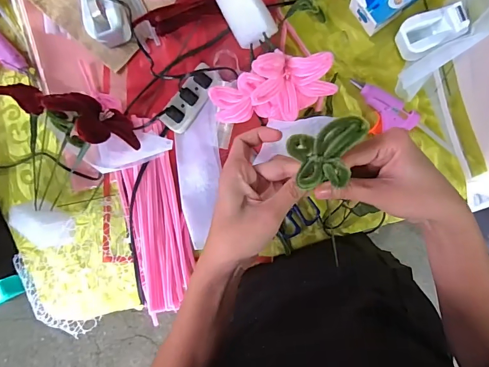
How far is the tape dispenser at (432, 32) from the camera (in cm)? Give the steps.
Opposite edges: (397, 47), (465, 11)
Actual size ≈ 12.2 cm
Size in the image = √((465 − 397)² + (47 − 11)²) = 77 px
Focal length ≈ 370 px
Distance from the camera = focal length × actual size / size in the image = 370 × 12.2 / 77 = 58.6 cm
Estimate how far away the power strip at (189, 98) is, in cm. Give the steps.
Opposite edges: (209, 66), (166, 127)
Actual size ≈ 11.7 cm
Size in the image = √((209 − 166)² + (127 − 66)²) = 75 px
Distance from the camera = focal length × actual size / size in the image = 370 × 11.7 / 75 = 57.7 cm
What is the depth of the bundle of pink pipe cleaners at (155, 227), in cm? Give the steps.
Opposite edges: (139, 165), (175, 311)
Actual size ≈ 23.9 cm
Size in the image = √((175 − 139)² + (311 − 165)²) = 150 px
Distance from the camera = focal length × actual size / size in the image = 370 × 23.9 / 150 = 59.0 cm
